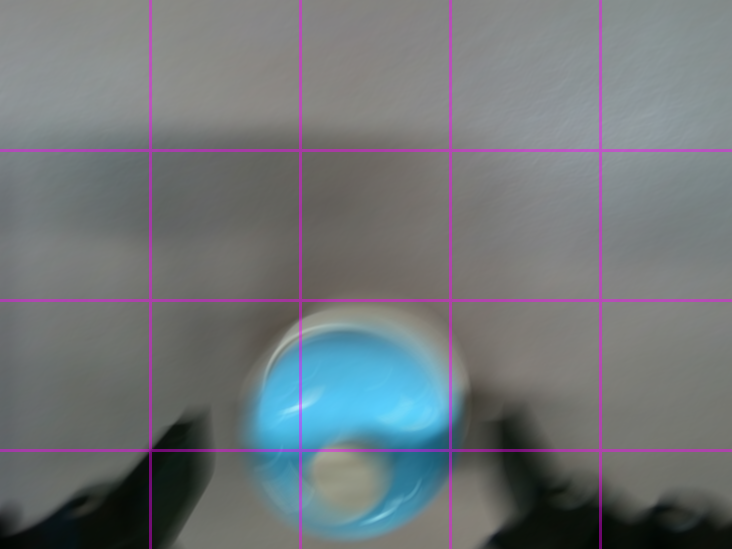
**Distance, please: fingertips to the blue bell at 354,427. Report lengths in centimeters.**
4.8 centimeters

